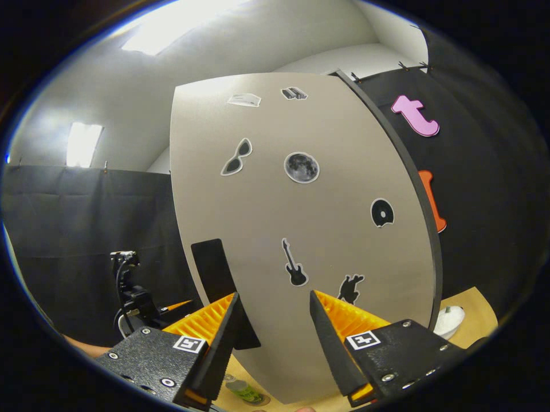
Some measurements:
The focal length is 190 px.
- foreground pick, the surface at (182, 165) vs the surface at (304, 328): The surface at (304, 328)
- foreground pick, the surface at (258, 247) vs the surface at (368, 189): The surface at (258, 247)
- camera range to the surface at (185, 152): 6.9 inches
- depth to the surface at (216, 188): 6.6 inches
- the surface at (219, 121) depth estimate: 7.5 inches
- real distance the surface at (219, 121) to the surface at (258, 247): 6.6 inches
